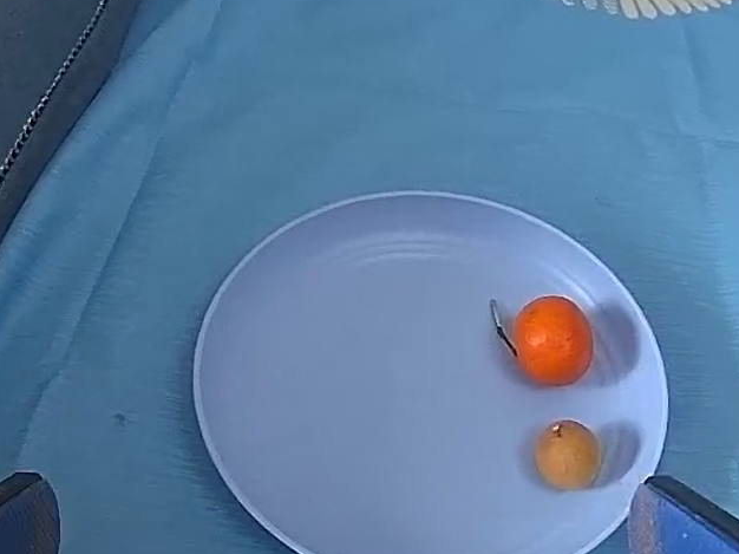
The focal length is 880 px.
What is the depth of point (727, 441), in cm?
35.7
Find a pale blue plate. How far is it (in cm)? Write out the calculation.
Pixel: (364, 406)
Opposite edges: (195, 354), (664, 432)
Apparent size = √((664 − 195)² + (432 − 354)²) = 475 px
Real size ≈ 19.5 cm
Distance from the camera = focal length × real size ÷ apparent size = 880 × 19.5 ÷ 475 = 36.1 cm
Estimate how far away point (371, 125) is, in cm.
47.5
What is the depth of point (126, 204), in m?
0.436
